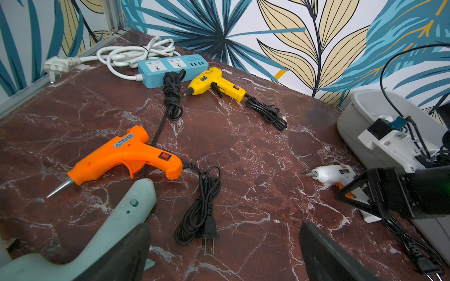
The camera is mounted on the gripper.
Horizontal direction the yellow glue gun seen at column 210, row 79 must be moved in the image to align with the gripper: right.
Horizontal move in the image needed to bring the orange glue gun seen at column 127, row 150 to the white glue gun seen at column 338, row 174: right.
In image terms, the vertical direction the blue power strip must move to reach the grey label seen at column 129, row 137 is down.
In this shot, the vertical image direction of the blue power strip with respect to the orange glue gun seen at column 127, row 150 is up.
Horizontally, the gripper falls on this side of the blue power strip in the photo: right
If the robot picked up the grey label, it would carry it to the yellow glue gun seen at column 210, row 79 by moving it to the right in the frame.
